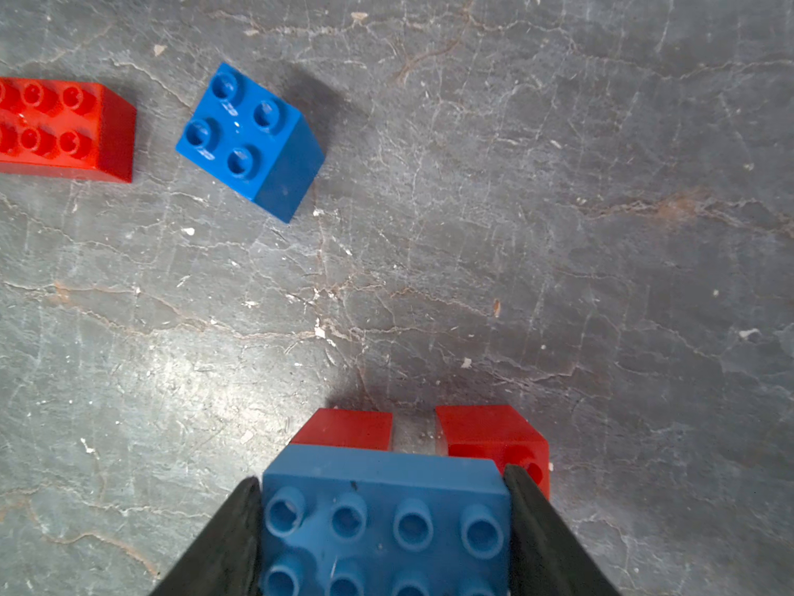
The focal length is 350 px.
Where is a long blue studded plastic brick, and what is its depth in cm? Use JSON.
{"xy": [388, 528], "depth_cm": 9.2}
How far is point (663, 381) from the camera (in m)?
0.148
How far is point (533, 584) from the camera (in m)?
0.070
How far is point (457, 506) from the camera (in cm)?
9.0
